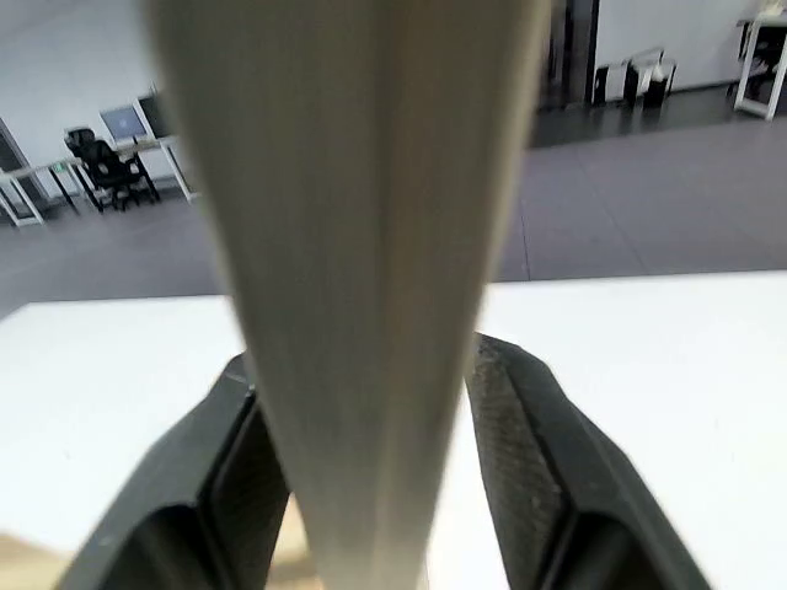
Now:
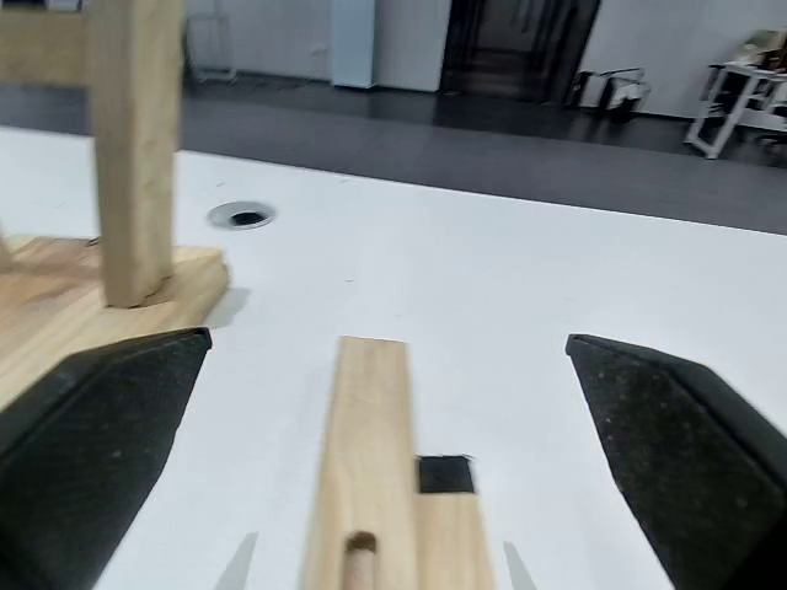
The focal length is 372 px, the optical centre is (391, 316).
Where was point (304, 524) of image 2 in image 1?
out of view
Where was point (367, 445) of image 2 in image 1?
out of view
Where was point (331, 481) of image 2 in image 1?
out of view
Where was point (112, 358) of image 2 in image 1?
on the gripper
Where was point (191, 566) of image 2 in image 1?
out of view
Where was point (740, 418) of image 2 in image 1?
on the gripper
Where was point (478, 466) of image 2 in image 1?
out of view
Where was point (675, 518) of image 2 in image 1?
on the gripper
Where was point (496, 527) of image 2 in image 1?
out of view
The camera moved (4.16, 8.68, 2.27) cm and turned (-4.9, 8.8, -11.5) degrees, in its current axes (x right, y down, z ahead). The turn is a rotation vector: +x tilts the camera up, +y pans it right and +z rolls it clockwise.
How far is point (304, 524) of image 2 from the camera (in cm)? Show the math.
Match in image 1: out of view, so can't triangulate
Estimated depth: about 13.6 cm
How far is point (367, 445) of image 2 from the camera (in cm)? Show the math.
Match in image 1: out of view, so can't triangulate
Estimated depth: about 14.4 cm
